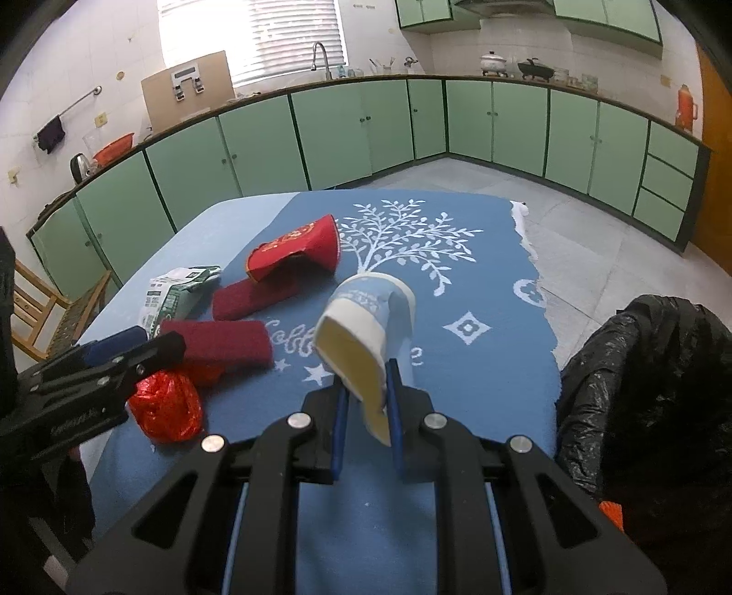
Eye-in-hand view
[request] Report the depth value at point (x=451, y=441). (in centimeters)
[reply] 6.6 cm from the camera.
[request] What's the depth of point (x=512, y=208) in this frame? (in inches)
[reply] It's about 12.5 in away.
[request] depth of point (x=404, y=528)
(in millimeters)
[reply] Its depth is about 101 mm.
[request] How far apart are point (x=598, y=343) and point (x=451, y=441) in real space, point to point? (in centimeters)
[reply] About 15.7 cm, straight-line.
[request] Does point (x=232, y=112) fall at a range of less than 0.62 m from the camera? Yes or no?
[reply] No.
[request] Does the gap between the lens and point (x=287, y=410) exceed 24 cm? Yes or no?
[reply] No.
